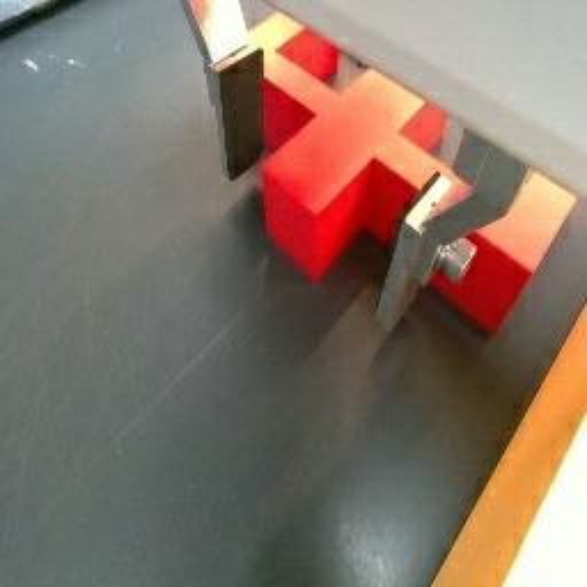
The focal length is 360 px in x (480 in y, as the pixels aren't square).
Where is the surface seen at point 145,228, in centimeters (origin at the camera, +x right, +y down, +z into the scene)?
(-6.7, -2.4, 17.0)

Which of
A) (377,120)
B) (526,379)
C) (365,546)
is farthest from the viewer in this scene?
(377,120)

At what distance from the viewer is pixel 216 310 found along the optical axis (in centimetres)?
14.8

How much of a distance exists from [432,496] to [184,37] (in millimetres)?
255

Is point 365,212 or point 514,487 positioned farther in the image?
point 365,212

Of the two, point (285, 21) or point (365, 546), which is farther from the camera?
point (285, 21)

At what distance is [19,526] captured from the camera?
4.56 inches

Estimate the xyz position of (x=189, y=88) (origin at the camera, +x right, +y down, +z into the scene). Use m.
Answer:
(-0.060, -0.096, 0.220)

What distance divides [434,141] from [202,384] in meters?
0.143

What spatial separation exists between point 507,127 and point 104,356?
0.466 feet

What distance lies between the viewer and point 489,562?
0.225 ft

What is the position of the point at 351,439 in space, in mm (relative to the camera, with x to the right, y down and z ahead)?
(22, 37, 123)

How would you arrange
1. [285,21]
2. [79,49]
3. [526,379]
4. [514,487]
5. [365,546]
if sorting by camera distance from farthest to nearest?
1. [79,49]
2. [285,21]
3. [526,379]
4. [365,546]
5. [514,487]

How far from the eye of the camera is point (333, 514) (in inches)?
4.46

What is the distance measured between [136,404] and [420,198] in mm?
113

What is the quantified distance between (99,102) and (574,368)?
0.822ft

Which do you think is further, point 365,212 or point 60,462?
point 365,212

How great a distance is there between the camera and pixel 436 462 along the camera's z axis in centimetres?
11.8

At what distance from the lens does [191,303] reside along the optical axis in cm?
15.1

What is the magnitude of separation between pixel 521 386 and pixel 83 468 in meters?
0.156

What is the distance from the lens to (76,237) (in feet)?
0.558

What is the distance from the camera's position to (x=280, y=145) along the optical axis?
18.2cm

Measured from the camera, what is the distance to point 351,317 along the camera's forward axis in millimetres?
144
